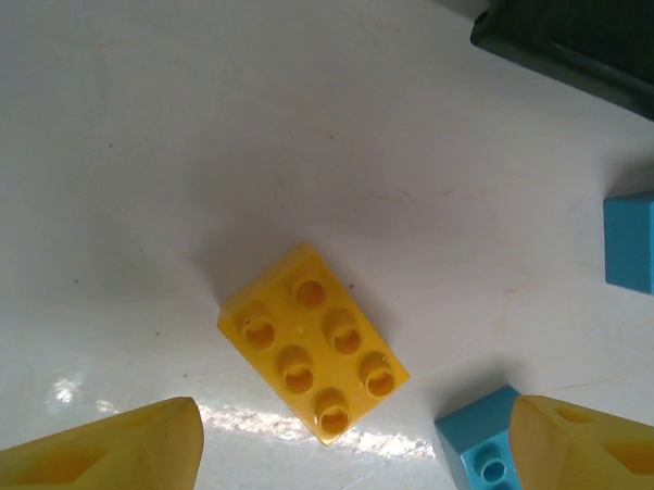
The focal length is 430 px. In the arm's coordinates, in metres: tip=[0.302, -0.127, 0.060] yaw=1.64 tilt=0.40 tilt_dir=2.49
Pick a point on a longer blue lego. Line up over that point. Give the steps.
Longer blue lego: at (650, 240)
Spot straight below the gripper: (331, 376)
Offset right in the picture ≈ 0.106 m
Offset up in the picture ≈ 0.033 m
Picture right, in the arm's axes = (cos(yaw), sin(yaw)) = (cos(1.64), sin(1.64)) = (-0.069, 0.998)
Picture up, in the arm's axes = (-sin(yaw), cos(yaw)) = (-0.998, -0.069)
Move = offset right * picture right + offset up * picture up = 0.106 * (-0.069, 0.998) + 0.033 * (-0.998, -0.069) = (-0.040, 0.104) m
Target = tip + move = (0.302, -0.127) + (-0.040, 0.104) = (0.262, -0.023) m
Length of the move = sqrt((-0.040)^2 + 0.104^2) = 0.111 m
Lined up already (within 0.02 m)? 0.111 >= 0.02, so no
